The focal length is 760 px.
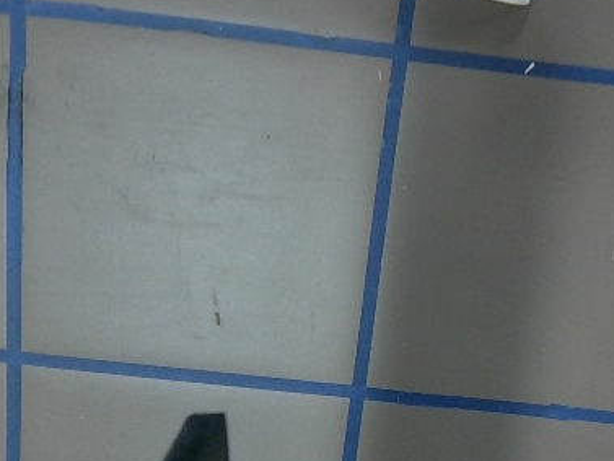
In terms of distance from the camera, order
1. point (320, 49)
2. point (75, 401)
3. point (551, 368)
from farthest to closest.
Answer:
1. point (75, 401)
2. point (551, 368)
3. point (320, 49)

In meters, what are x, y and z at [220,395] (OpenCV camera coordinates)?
(-0.058, 0.112, 0.527)

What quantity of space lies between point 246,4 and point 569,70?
20.2cm

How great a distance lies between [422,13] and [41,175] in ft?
0.852

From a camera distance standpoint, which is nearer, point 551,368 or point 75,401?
point 551,368

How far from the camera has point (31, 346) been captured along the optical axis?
53.0 centimetres

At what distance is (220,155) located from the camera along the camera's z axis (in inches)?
19.29

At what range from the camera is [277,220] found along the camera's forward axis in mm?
496

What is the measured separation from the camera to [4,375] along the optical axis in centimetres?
53.6

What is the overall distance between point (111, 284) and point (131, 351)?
0.048 meters

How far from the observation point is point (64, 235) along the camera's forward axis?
0.510 meters

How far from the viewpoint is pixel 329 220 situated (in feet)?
1.617

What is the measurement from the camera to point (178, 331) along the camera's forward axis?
20.42 inches

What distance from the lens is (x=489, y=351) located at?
503 mm

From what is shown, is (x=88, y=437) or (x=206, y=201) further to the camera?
(x=88, y=437)

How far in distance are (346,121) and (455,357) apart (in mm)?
174

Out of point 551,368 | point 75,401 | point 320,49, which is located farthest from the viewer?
point 75,401

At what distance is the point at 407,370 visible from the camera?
0.511 metres

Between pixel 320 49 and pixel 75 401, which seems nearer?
pixel 320 49

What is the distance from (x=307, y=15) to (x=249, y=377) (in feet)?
0.786

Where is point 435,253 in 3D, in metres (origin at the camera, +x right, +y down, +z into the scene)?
(0.084, 0.015, 0.492)

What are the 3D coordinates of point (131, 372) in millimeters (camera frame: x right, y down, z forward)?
(-118, 96, 528)

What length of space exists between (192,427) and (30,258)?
41.2 centimetres
